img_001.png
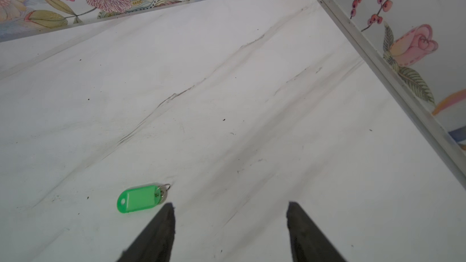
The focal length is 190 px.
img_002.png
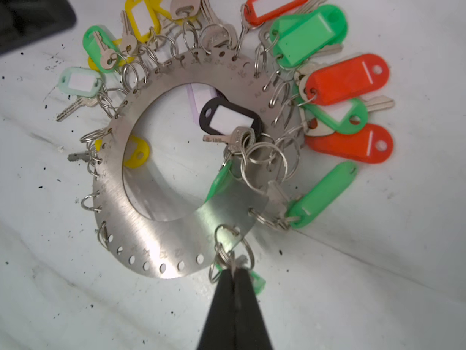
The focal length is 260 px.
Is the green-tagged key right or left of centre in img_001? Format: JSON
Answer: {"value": "left"}
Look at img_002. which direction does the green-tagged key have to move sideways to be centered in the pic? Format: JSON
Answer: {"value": "left"}
